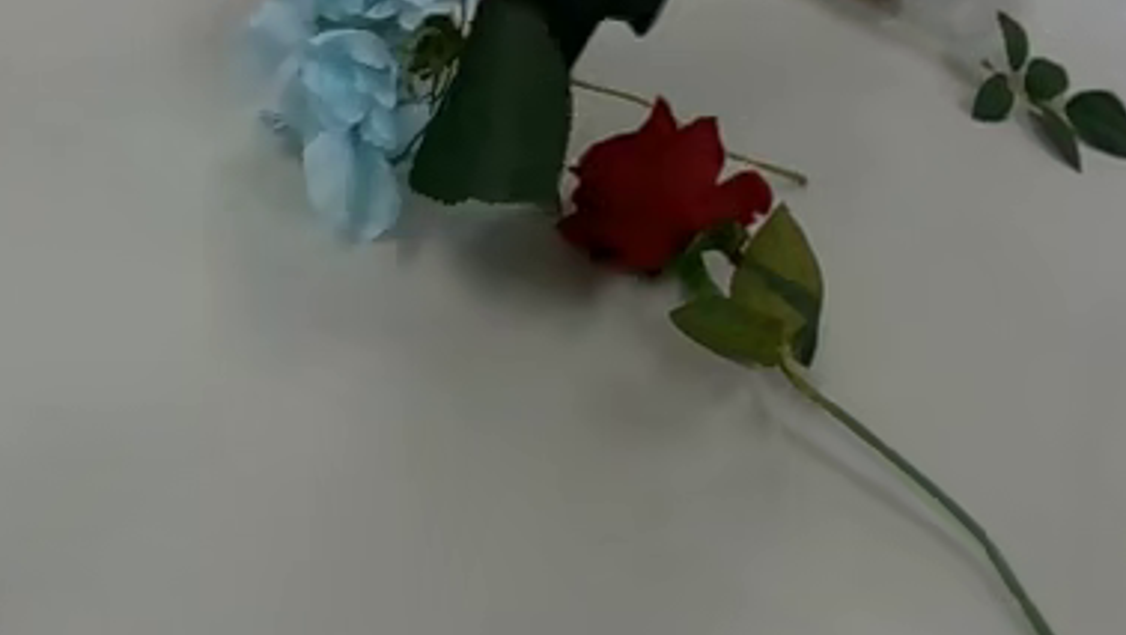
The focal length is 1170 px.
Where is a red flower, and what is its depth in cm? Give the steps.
Position in the image: (653, 186)
Edge pixels: (580, 249), (722, 150)
Apparent size = √((722 − 580)² + (249 − 150)²) = 173 px
Actual size ≈ 7.7 cm
Depth = focal length × actual size / apparent size = 1170 × 7.7 / 173 = 52.1 cm
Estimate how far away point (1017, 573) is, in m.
0.524
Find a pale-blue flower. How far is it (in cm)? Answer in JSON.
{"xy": [350, 49], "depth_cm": 45.5}
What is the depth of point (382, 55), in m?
0.462
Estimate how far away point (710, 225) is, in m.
0.529
